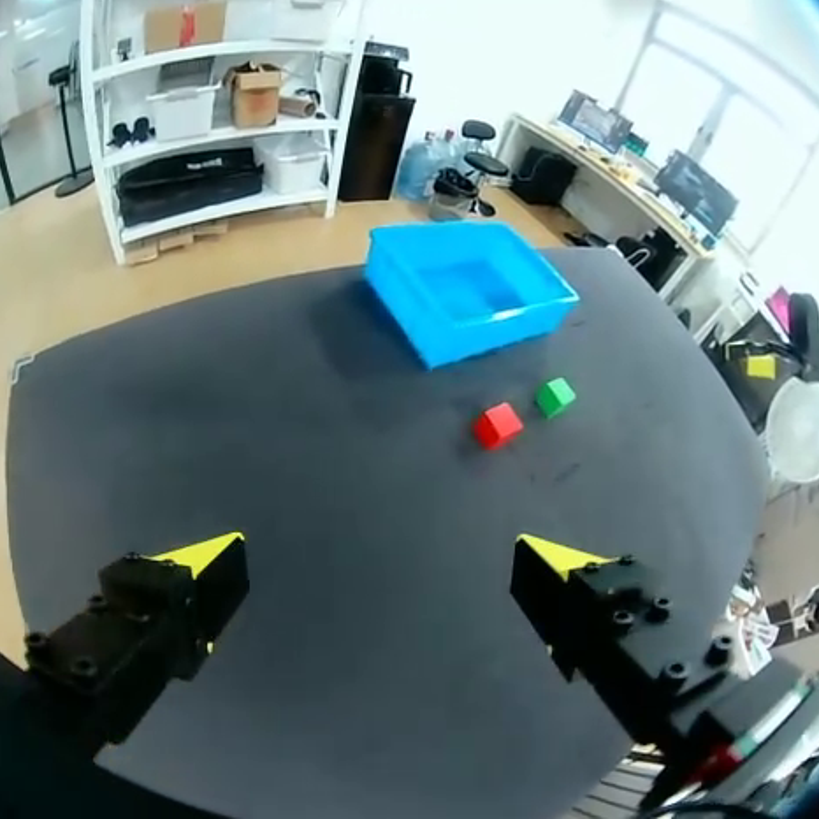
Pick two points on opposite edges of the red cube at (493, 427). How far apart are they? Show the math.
Physical size ≈ 4.4 cm
Opposite edges: (477, 439), (515, 413)
Size in pixels = √((515 - 477)² + (439 - 413)²) = 46 px
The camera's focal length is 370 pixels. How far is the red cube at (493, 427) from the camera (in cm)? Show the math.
Distance = focal length · physical size / size in pixels = 370 · 4.4 / 46 = 35.4 cm
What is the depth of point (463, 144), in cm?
196.1
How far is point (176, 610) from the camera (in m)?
0.063
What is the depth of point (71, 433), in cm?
25.4
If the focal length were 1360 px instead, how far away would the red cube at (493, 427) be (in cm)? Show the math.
Distance = focal length · physical size / size in pixels = 1360 · 4.4 / 46 = 130.1 cm
